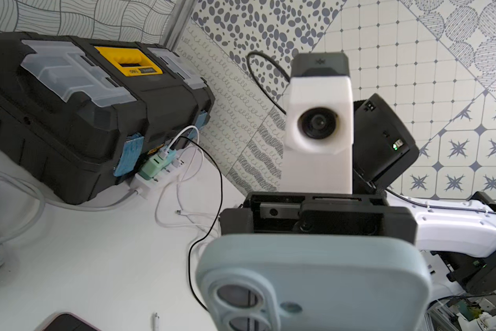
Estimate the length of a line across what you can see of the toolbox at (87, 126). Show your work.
True span ≈ 28.2 cm
Endpoints: (81, 202), (96, 39)
Span in pixels = √((96 - 81)² + (202 - 39)²) = 164 px
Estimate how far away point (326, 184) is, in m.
0.17
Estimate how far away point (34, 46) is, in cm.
37.9
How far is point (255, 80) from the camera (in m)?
0.74
